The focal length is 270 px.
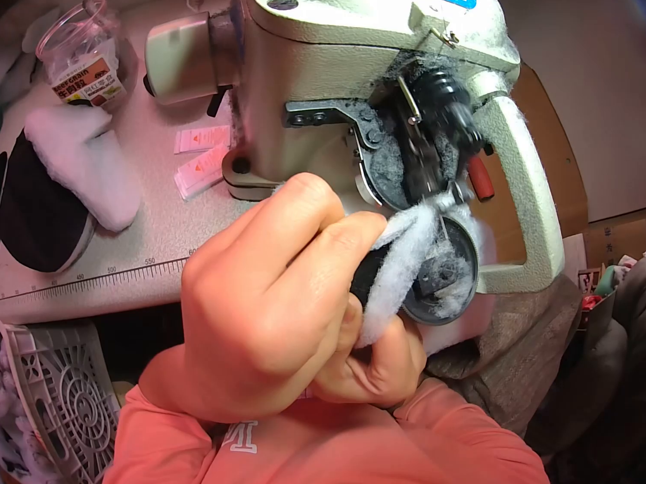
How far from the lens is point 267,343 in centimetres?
6.6

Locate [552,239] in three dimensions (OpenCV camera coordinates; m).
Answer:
(0.109, 0.000, 0.090)

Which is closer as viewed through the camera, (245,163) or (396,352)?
(396,352)

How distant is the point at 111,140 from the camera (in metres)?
0.202

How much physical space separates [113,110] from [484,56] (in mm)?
371

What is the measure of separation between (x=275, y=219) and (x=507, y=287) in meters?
0.131

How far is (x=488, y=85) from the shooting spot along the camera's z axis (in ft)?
0.318

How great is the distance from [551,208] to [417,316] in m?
0.089

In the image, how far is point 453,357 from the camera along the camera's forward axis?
10.82 inches

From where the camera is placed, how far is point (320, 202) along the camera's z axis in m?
0.085

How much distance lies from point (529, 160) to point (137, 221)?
12.56 inches

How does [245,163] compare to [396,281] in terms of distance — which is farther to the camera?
[245,163]

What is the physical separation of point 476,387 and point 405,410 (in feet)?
0.491

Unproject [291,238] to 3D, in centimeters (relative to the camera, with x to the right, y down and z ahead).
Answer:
(-1.0, -0.1, 8.1)

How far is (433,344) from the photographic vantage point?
199 mm

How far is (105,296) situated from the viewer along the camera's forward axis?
207mm

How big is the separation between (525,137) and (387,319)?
11.4 cm

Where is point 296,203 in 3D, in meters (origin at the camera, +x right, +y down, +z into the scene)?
(-0.008, -0.012, 0.081)

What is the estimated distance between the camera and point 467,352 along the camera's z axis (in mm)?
268

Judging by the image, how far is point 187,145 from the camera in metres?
0.243
